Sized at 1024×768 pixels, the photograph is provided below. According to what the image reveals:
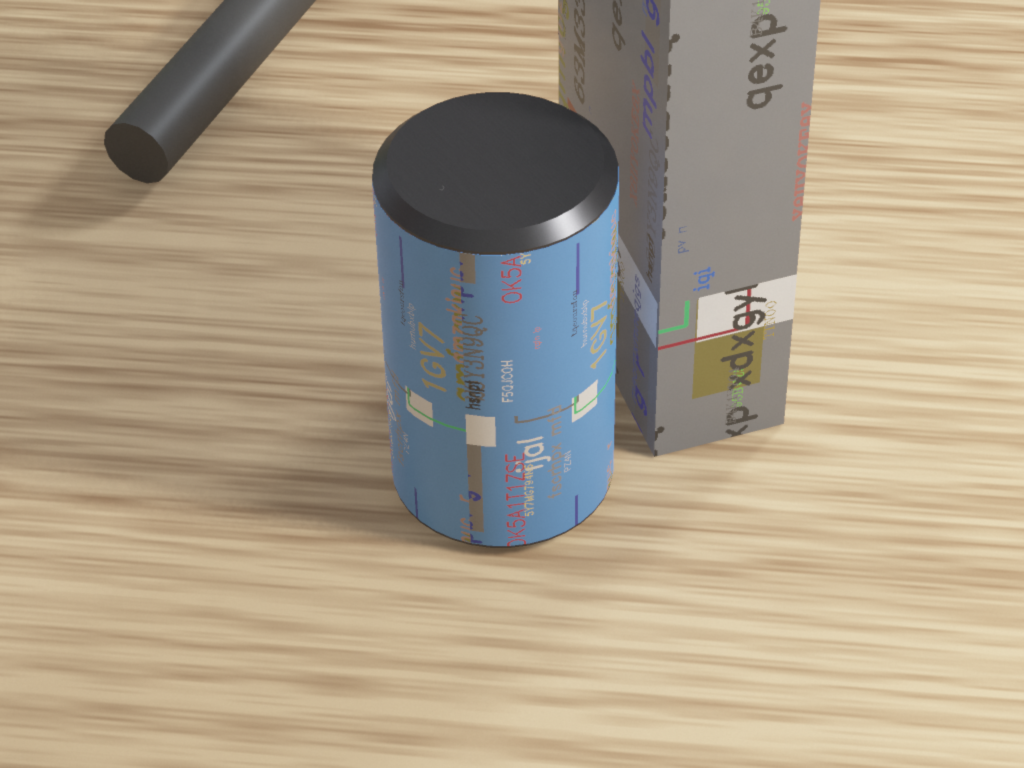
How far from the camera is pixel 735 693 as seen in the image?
0.700 metres

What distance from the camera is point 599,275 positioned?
0.680m

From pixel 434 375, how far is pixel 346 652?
3.31 inches

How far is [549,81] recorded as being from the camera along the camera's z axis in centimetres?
89.7

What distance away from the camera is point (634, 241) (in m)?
0.729

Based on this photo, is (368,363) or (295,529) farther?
(368,363)

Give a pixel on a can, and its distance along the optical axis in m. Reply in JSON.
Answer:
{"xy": [498, 315], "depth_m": 0.670}

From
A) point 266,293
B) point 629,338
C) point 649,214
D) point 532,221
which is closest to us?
point 532,221

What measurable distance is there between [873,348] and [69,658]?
26.8cm

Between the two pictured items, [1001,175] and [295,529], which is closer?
[295,529]

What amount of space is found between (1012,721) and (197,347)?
0.280 meters

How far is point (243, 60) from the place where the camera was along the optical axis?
879 millimetres

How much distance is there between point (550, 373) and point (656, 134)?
71 mm

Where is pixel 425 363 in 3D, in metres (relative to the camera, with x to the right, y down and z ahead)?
(-0.024, -0.006, 0.691)

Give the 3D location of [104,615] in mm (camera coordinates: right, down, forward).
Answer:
(-116, 66, 723)

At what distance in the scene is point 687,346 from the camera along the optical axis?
2.413 ft

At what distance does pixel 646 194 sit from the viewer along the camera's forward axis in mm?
707

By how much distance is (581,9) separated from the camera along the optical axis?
726 mm
